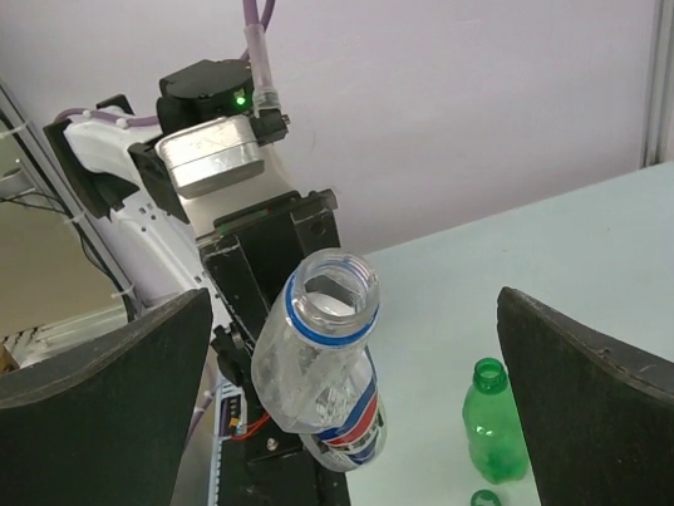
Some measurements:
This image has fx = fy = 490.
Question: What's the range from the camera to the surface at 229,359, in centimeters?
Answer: The depth is 58.0 centimeters.

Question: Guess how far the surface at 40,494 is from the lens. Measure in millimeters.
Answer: The camera is 73 millimeters from the surface at 40,494.

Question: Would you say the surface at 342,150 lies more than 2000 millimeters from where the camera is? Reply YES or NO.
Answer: NO

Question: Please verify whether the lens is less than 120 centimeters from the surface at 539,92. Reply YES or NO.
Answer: YES

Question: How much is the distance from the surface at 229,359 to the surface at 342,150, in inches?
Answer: Looks like 16.5 inches.

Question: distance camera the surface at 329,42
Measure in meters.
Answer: Looks like 0.738 meters.

